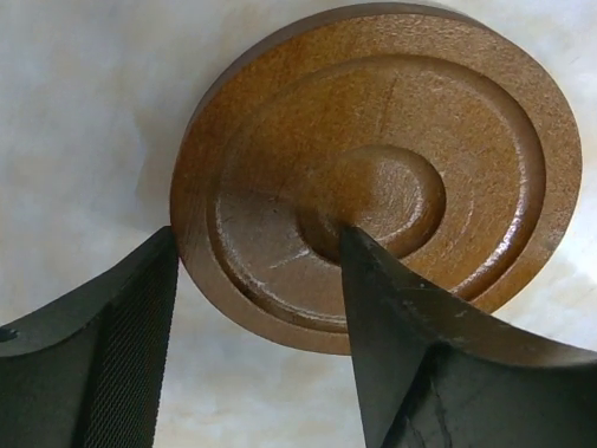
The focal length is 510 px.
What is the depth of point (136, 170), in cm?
14.2
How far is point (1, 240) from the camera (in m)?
0.155
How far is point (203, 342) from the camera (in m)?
0.178
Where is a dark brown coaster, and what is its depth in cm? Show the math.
Location: (384, 124)
Opposite edges: (176, 229), (572, 113)
Span in the image = √((572 - 176)² + (229 - 113)²) = 413 px
Physical span ≈ 10.7 cm
Distance from the camera = focal length · physical span / span in the image = 510 · 10.7 / 413 = 13.2 cm
